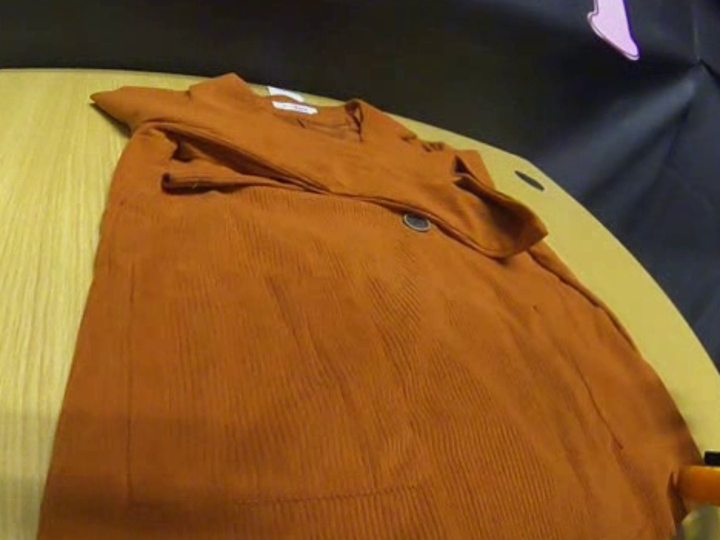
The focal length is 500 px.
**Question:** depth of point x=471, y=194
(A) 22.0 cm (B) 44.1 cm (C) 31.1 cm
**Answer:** B

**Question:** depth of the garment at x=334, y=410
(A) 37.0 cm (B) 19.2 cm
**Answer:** B

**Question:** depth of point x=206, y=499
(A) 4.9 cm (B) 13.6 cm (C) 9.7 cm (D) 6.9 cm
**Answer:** B

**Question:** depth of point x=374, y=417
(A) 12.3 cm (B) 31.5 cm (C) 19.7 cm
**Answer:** C

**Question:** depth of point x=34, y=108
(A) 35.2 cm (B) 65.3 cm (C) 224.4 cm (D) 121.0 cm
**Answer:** A

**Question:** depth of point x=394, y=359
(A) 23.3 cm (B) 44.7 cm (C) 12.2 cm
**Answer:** A

